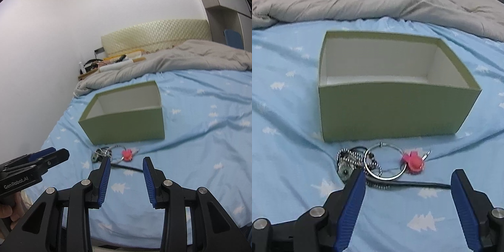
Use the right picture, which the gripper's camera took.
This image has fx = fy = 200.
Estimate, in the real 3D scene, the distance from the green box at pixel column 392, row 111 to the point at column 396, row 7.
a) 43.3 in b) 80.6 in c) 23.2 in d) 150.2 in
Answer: c) 23.2 in
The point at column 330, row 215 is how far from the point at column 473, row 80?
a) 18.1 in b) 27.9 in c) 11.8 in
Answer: c) 11.8 in
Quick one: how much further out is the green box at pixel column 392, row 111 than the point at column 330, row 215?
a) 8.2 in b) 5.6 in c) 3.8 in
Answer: a) 8.2 in
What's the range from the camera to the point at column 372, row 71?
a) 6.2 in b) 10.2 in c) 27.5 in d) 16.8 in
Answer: d) 16.8 in
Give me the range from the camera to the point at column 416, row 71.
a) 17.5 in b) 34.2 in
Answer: a) 17.5 in
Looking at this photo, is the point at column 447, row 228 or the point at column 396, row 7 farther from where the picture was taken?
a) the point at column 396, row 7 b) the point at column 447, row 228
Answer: a) the point at column 396, row 7
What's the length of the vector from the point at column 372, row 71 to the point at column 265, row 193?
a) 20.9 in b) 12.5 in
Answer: b) 12.5 in
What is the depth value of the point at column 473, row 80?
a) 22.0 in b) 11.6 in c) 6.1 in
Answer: b) 11.6 in
